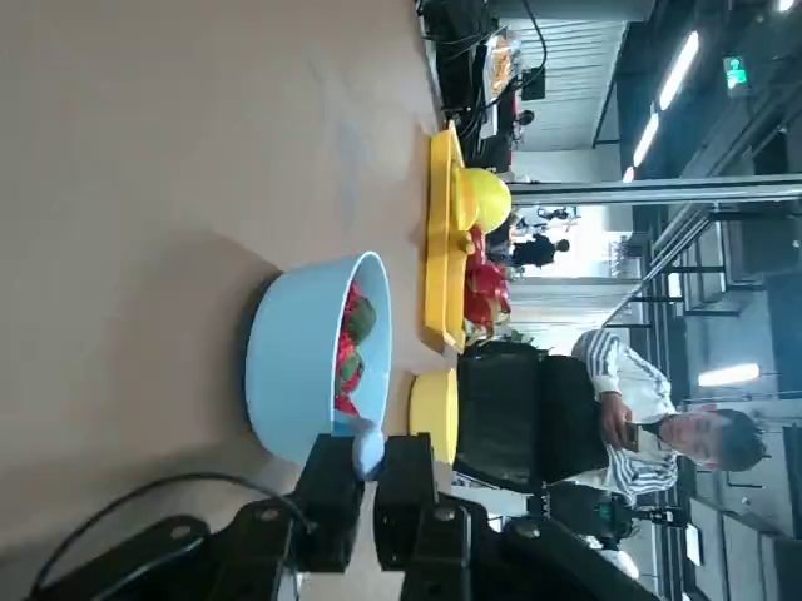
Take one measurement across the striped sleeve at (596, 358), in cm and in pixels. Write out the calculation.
Real span ≈ 19.3 cm
Edges: (595, 387), (598, 329)
Apparent span = √((598 − 595)² + (387 − 329)²) = 58 px
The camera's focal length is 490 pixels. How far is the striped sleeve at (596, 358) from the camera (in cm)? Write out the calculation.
Depth = focal length × real span / apparent span = 490 × 19.3 / 58 = 163.1 cm
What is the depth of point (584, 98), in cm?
608.0
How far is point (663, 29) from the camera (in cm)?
548.0
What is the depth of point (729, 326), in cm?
596.3
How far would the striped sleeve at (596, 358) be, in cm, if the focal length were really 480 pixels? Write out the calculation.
Depth = focal length × real span / apparent span = 480 × 19.3 / 58 = 159.7 cm
